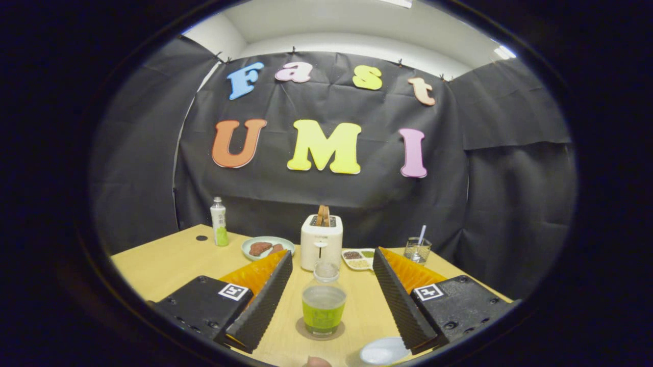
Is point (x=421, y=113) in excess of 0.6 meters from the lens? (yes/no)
yes
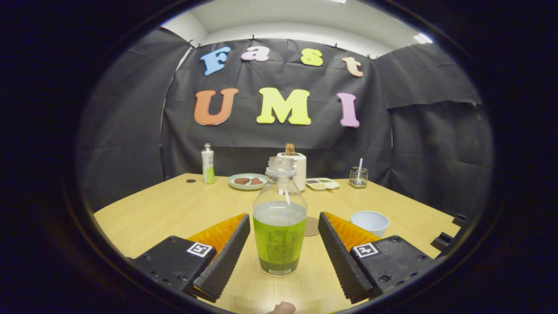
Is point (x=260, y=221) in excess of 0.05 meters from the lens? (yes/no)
yes
